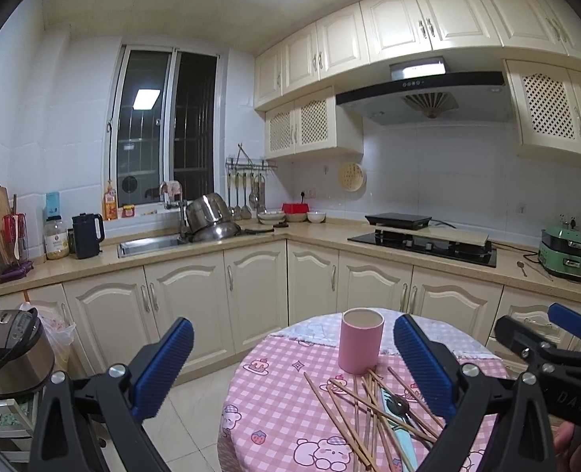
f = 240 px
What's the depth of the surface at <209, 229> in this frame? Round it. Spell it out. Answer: one hundred forty centimetres
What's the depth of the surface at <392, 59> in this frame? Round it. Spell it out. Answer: ninety-five centimetres
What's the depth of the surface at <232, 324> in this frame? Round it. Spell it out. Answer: one hundred thirty-three centimetres
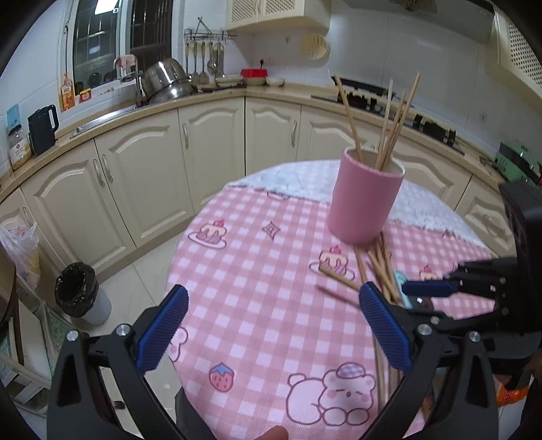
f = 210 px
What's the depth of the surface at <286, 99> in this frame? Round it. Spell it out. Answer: ninety centimetres
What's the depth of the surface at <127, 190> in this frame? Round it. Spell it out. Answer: eighty-two centimetres
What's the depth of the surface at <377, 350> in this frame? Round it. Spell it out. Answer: sixteen centimetres
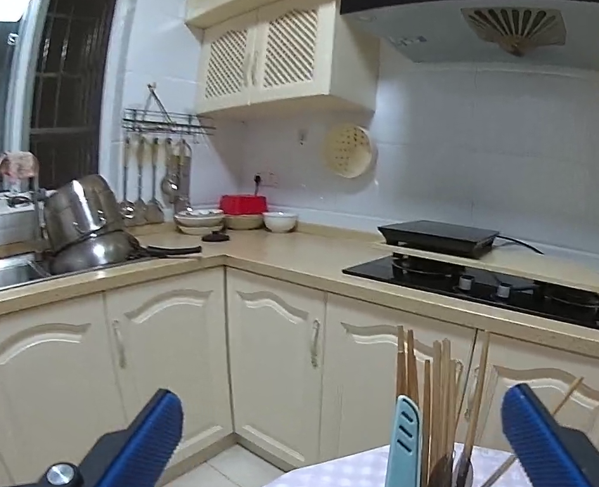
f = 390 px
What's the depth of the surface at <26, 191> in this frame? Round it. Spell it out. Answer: one hundred nine centimetres
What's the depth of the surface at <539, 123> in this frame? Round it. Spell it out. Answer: one hundred ten centimetres
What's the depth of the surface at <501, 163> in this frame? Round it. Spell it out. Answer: one hundred twenty-one centimetres
